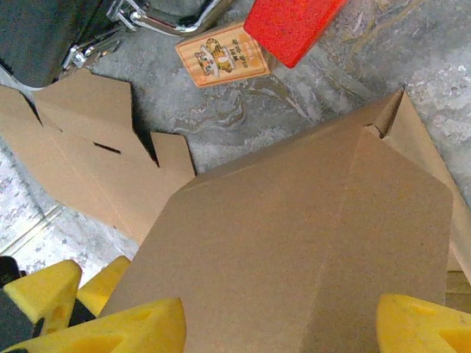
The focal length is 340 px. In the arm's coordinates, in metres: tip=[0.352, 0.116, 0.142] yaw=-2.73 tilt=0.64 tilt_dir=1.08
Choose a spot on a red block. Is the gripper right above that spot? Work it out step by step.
Red block: at (294, 9)
Going straight down, the gripper lands at: (386, 127)
Error right in the picture ~ -0.047 m
Error up in the picture ~ 0.041 m
Picture right, in the arm's axes = (cos(yaw), sin(yaw)) = (cos(-2.73), sin(-2.73)) = (-0.916, -0.400)
Picture up, in the arm's axes = (-sin(yaw), cos(yaw)) = (0.400, -0.916)
Move = error right * picture right + error up * picture up = -0.047 * (-0.916, -0.400) + 0.041 * (0.400, -0.916) = (0.059, -0.019) m
Target = tip + move = (0.352, 0.116) + (0.059, -0.019) = (0.411, 0.097) m
Distance to move = sqrt(0.059**2 + (-0.019)**2) = 0.062 m
Lined up (within 0.02 m)? 0.062 >= 0.02, so no
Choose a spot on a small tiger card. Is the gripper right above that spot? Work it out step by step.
Small tiger card: at (225, 54)
Going straight down, the gripper lands at: (386, 127)
Error right in the picture ~ -0.097 m
Error up in the picture ~ 0.005 m
Picture right, in the arm's axes = (cos(yaw), sin(yaw)) = (cos(-2.73), sin(-2.73)) = (-0.916, -0.400)
Picture up, in the arm's axes = (-sin(yaw), cos(yaw)) = (0.400, -0.916)
Move = error right * picture right + error up * picture up = -0.097 * (-0.916, -0.400) + 0.005 * (0.400, -0.916) = (0.091, 0.034) m
Target = tip + move = (0.352, 0.116) + (0.091, 0.034) = (0.443, 0.150) m
Distance to move = sqrt(0.091**2 + 0.034**2) = 0.097 m
Lined up (within 0.02 m)? 0.097 >= 0.02, so no
